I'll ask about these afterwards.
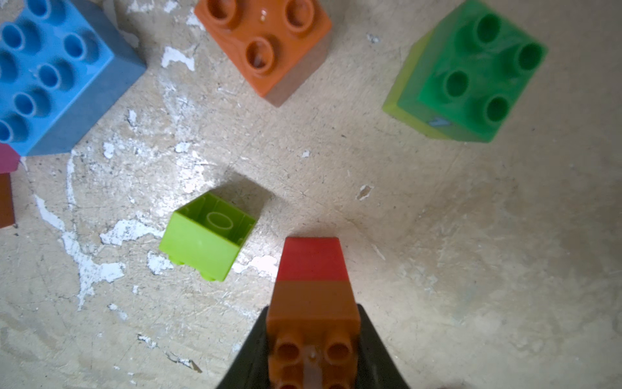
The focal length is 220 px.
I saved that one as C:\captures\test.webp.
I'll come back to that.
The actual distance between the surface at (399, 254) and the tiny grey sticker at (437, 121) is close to 7.6 cm.
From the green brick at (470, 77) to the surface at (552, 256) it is 13.4 cm.
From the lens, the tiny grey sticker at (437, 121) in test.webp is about 8.6 cm away.
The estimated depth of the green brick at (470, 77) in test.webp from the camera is 7.0 cm.
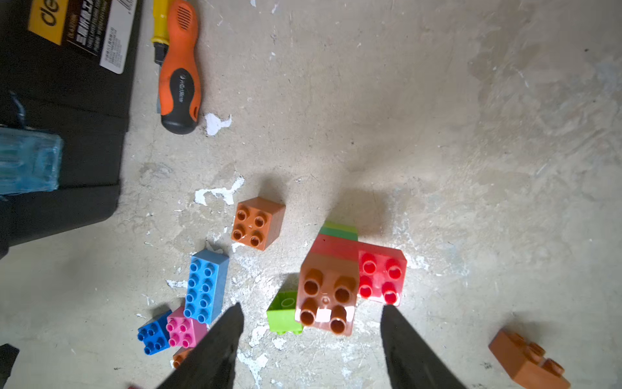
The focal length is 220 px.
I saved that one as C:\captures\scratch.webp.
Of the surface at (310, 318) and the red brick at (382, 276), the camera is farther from the red brick at (382, 276).
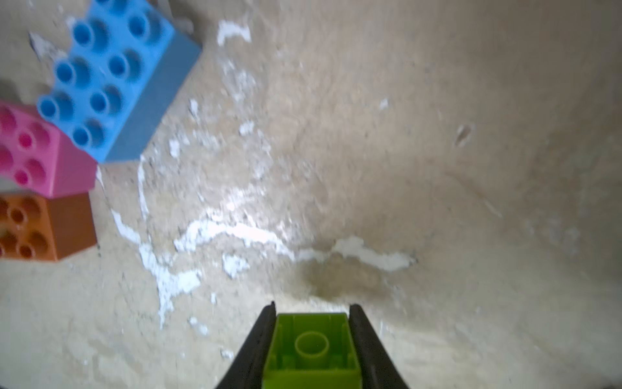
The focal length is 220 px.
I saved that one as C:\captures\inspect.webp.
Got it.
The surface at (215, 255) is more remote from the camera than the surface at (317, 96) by 2.0 cm.
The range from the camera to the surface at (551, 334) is 11.3 cm.
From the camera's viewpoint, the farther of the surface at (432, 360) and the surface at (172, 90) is the surface at (432, 360).
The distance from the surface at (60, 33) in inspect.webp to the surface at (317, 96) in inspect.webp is 12.8 cm.
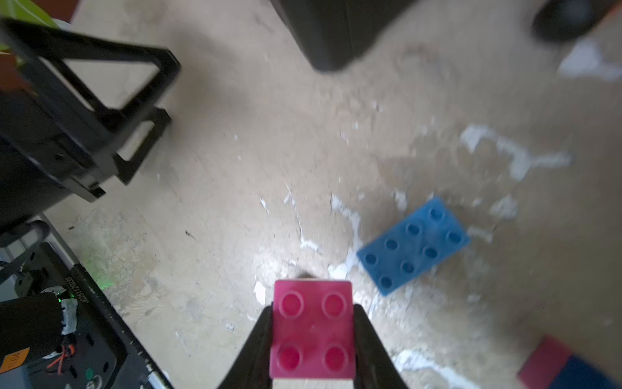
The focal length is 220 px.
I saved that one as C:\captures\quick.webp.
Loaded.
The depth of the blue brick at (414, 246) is 14.1 cm.
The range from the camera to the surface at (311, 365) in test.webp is 7.5 cm.
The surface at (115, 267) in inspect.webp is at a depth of 12.8 cm.
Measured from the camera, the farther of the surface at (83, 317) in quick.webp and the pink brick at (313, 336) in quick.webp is the surface at (83, 317) in quick.webp.
